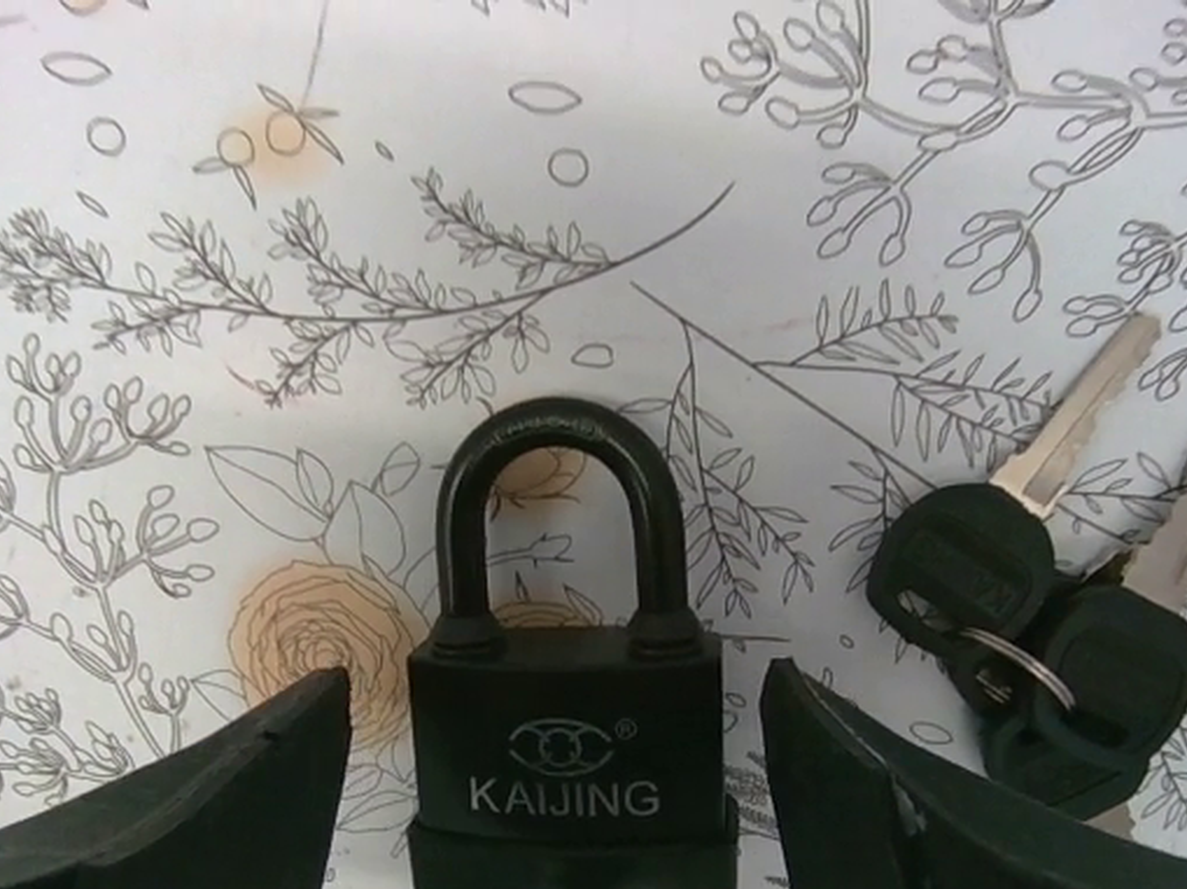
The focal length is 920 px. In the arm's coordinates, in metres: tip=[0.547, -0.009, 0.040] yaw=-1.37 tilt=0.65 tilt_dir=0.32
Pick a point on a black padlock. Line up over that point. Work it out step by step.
Black padlock: pixel (565, 782)
Where the gripper would land: (556, 688)
Error right in the picture ≈ 0.001 m
Error up in the picture ≈ -0.015 m
Picture right, in the arm's axes = (cos(yaw), sin(yaw)) = (cos(-1.37), sin(-1.37)) = (0.199, -0.980)
Picture up, in the arm's axes = (-sin(yaw), cos(yaw)) = (0.980, 0.199)
Move = error right · picture right + error up · picture up = 0.001 · (0.199, -0.980) + (-0.015) · (0.980, 0.199) = (-0.015, -0.004) m
Target = tip + move = (0.547, -0.009) + (-0.015, -0.004) = (0.532, -0.013) m
Length of the move = √((-0.015)² + (-0.004)²) = 0.016 m
Already lined up (within 0.02 m)? 0.016 < 0.02, so yes
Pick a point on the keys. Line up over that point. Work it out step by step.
Keys: pixel (1038, 638)
Where the gripper would land: (556, 688)
Error right in the picture ≈ 0.078 m
Error up in the picture ≈ 0.008 m
Picture right, in the arm's axes = (cos(yaw), sin(yaw)) = (cos(-1.37), sin(-1.37)) = (0.199, -0.980)
Picture up, in the arm's axes = (-sin(yaw), cos(yaw)) = (0.980, 0.199)
Move = error right · picture right + error up · picture up = 0.078 · (0.199, -0.980) + 0.008 · (0.980, 0.199) = (0.023, -0.075) m
Target = tip + move = (0.547, -0.009) + (0.023, -0.075) = (0.570, -0.084) m
Length of the move = √(0.023² + (-0.075)²) = 0.078 m
Already lined up (within 0.02 m)? 0.078 ≥ 0.02, so no
